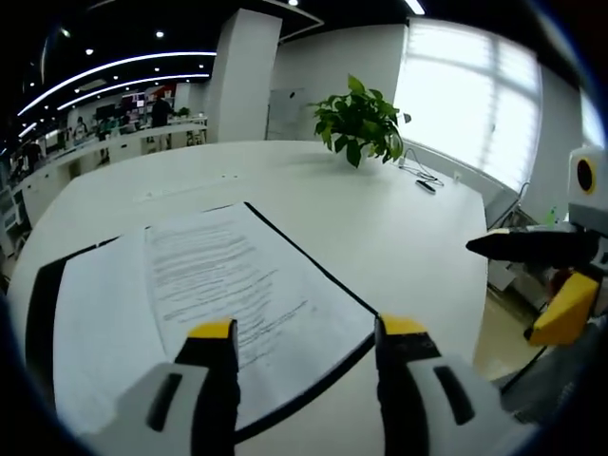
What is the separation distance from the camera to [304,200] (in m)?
0.41

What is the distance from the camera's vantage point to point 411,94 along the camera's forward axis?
1669 millimetres

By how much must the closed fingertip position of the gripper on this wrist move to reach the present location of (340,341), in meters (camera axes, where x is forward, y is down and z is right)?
(0.035, 0.039, 0.026)

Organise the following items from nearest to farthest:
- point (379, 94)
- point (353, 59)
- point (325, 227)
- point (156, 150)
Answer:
point (325, 227)
point (379, 94)
point (353, 59)
point (156, 150)

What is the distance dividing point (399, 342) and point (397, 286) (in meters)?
0.18

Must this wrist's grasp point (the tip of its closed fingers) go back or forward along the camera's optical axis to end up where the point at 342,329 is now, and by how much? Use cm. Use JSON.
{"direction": "forward", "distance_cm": 4.6}

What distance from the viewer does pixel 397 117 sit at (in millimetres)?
639

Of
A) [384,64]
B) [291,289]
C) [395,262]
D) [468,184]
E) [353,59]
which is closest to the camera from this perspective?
[291,289]

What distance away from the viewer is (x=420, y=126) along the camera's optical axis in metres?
1.76

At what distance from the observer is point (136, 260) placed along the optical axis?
0.18 meters

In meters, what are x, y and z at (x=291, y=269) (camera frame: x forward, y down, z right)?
(0.223, 0.047, -0.017)

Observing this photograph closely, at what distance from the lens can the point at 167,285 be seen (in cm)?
17.0

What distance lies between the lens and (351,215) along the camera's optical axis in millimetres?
391

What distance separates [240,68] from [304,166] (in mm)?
2424

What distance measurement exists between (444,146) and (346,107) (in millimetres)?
1719

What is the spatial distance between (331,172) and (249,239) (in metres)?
0.46

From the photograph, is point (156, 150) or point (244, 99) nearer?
point (244, 99)

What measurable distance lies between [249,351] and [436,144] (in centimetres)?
237.5

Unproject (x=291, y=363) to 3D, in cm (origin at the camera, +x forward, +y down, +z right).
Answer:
(13.0, 10.5, -1.2)

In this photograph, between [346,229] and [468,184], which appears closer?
[346,229]

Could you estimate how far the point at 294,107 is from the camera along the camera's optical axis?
2.79 meters

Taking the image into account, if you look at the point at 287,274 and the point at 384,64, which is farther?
the point at 384,64

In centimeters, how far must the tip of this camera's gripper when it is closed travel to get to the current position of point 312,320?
5.8

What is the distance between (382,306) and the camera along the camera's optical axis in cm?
20.5

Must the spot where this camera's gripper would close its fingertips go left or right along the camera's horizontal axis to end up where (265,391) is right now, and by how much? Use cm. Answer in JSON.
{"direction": "left", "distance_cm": 3.3}

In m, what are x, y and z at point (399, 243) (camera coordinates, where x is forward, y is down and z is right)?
(0.326, 0.028, 0.165)

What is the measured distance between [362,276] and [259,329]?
0.479 ft
